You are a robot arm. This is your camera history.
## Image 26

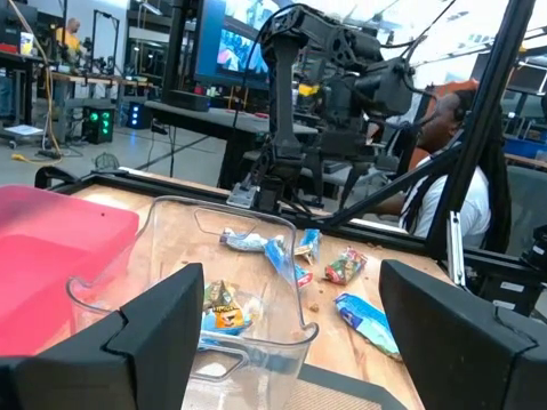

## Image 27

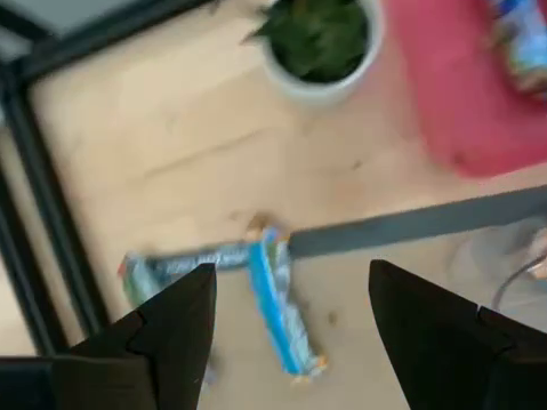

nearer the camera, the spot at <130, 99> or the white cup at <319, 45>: the white cup at <319, 45>
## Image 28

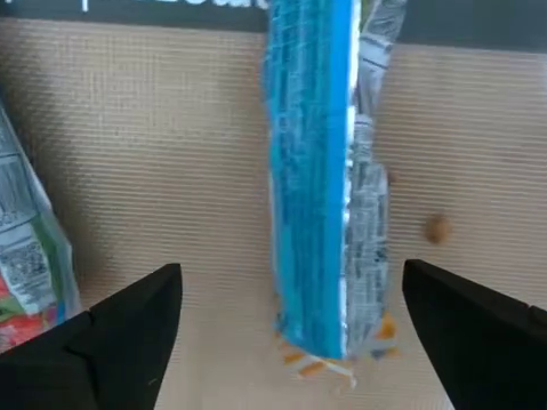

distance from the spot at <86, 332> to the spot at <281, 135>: 0.2 ft
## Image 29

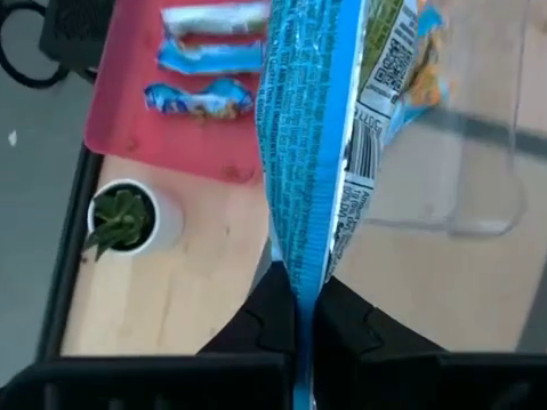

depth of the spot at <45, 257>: 4.2 ft
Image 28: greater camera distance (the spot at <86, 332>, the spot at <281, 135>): the spot at <281, 135>
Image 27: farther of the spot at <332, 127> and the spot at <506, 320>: the spot at <332, 127>
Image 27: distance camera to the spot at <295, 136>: 1.0 ft
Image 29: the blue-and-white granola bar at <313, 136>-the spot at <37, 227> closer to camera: the blue-and-white granola bar at <313, 136>
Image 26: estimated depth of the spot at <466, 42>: 15.1 ft
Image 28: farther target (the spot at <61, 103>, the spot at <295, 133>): the spot at <61, 103>
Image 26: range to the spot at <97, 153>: 12.8 ft
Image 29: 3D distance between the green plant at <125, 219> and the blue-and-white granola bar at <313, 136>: 1.0 ft
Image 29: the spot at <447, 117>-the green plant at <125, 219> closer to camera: the green plant at <125, 219>
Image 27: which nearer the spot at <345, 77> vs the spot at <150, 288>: the spot at <345, 77>
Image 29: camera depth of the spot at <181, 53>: 1.3 ft
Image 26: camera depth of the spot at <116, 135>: 15.9 ft
